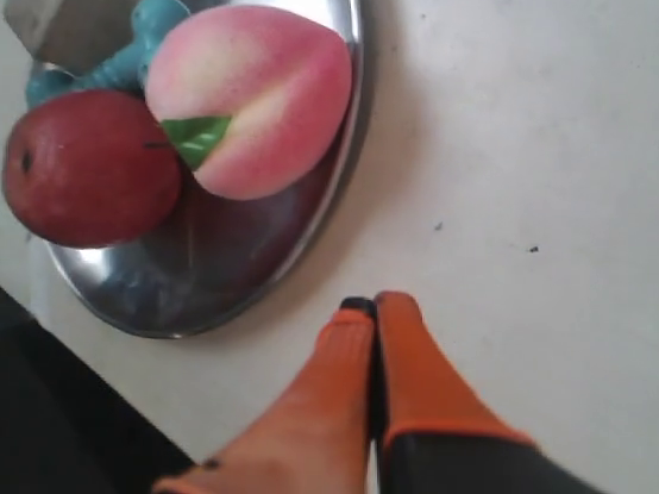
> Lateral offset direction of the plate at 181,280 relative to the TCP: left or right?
left
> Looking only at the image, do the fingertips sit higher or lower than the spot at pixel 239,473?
higher
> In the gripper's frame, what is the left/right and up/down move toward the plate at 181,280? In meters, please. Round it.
left by 0.09 m and down by 0.07 m
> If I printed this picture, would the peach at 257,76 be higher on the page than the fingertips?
yes
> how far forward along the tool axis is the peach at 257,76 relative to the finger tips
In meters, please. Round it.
0.10 m
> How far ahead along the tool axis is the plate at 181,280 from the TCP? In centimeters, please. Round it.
15 cm
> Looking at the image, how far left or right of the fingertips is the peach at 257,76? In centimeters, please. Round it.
left by 4 cm
